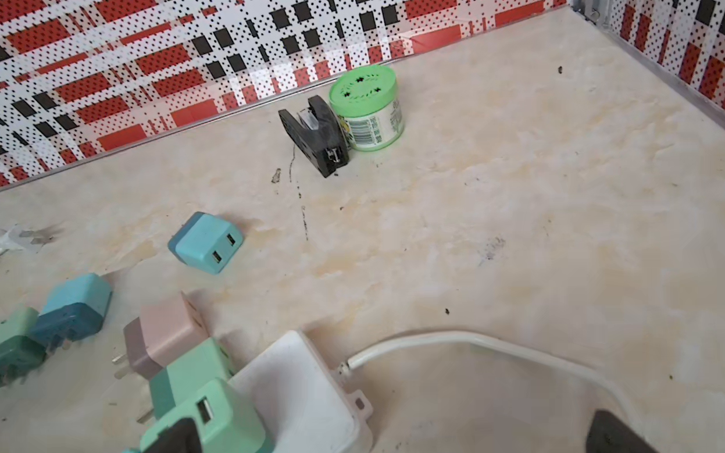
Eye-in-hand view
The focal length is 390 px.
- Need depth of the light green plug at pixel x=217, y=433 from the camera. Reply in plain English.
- The estimated depth of the light green plug at pixel x=217, y=433 from the camera is 17.5 centimetres.
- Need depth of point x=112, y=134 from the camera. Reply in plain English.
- The estimated depth of point x=112, y=134 from the camera is 59.8 centimetres.
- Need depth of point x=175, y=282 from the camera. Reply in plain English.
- The estimated depth of point x=175, y=282 from the camera is 35.3 centimetres.
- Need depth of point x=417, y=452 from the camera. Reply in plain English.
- The estimated depth of point x=417, y=452 from the camera is 21.3 centimetres.
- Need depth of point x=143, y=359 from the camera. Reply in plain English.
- The estimated depth of point x=143, y=359 from the camera is 27.7 centimetres.
